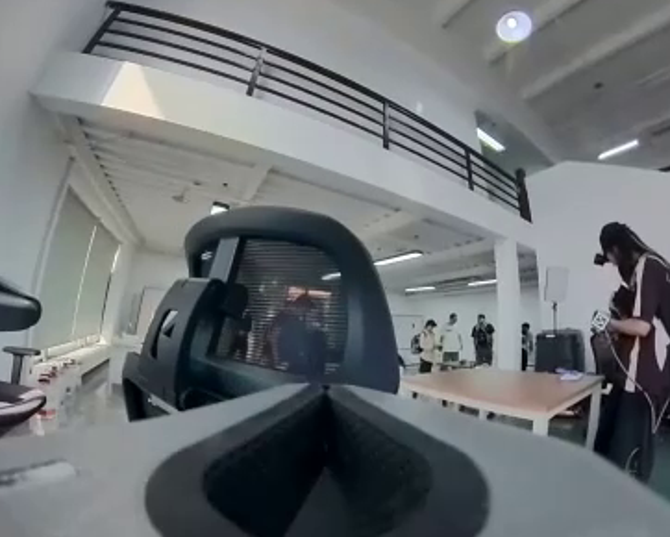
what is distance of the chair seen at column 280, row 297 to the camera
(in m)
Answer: 0.27
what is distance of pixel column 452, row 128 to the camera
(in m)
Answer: 3.55
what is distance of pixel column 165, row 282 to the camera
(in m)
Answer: 5.61
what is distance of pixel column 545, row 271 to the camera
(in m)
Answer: 3.62
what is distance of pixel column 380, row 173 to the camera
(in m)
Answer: 2.41
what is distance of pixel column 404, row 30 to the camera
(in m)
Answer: 3.16
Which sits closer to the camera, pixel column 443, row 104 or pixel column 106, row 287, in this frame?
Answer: pixel column 443, row 104
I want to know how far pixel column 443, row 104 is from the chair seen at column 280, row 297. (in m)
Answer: 4.37
